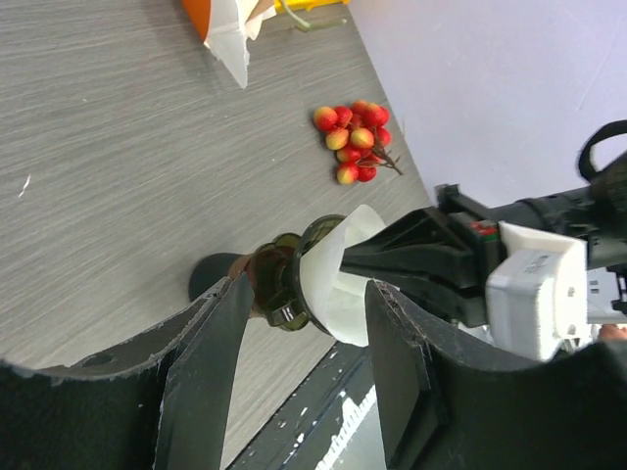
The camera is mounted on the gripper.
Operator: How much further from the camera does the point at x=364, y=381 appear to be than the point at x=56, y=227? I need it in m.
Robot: 0.254 m
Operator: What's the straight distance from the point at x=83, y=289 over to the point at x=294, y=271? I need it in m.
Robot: 0.228 m
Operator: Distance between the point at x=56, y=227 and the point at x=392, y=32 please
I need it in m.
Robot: 0.713 m
